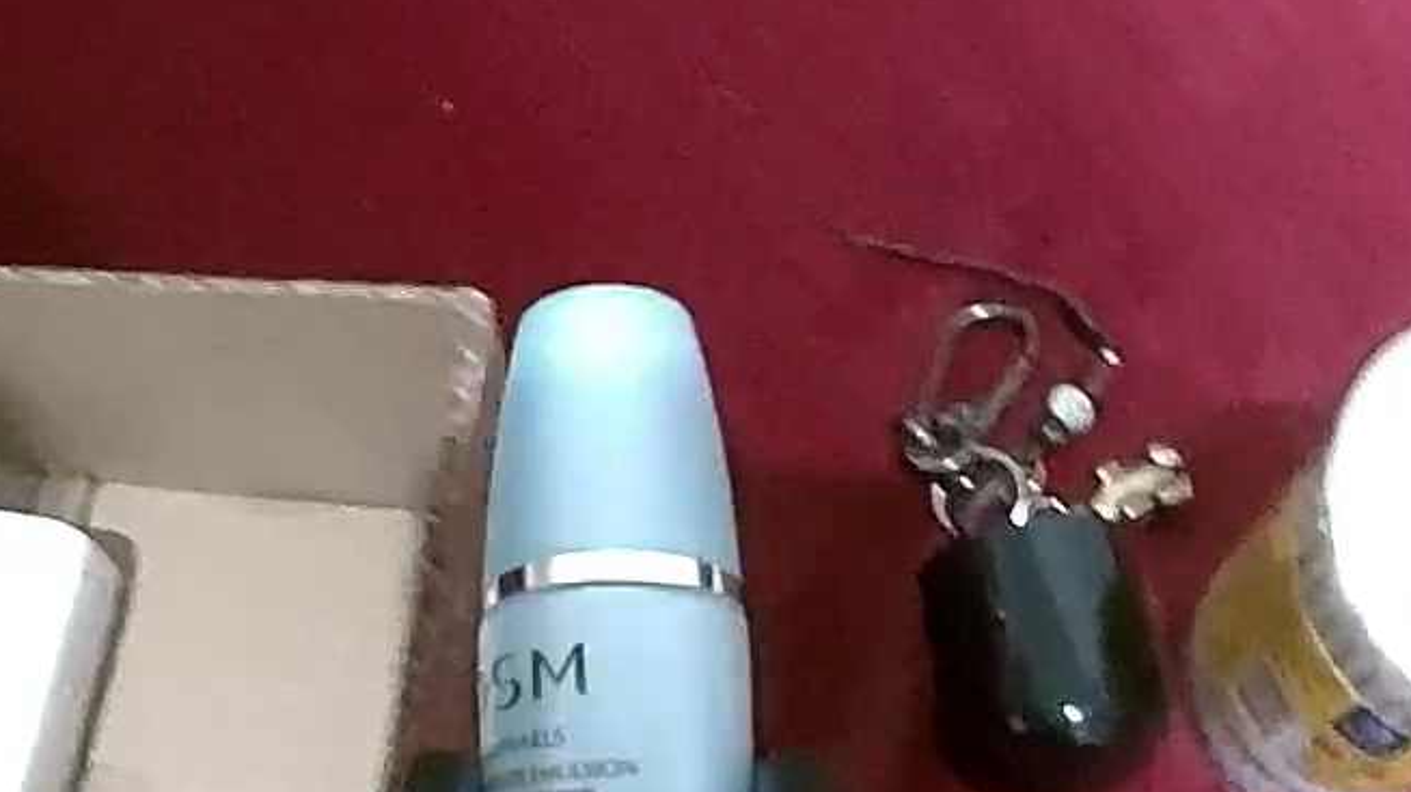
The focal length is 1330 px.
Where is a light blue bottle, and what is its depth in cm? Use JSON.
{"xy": [613, 650], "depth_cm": 11.6}
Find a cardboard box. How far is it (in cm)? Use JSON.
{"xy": [277, 456], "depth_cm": 23.3}
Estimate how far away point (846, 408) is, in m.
0.255
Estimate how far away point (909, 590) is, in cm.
23.8
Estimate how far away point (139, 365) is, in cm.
21.2
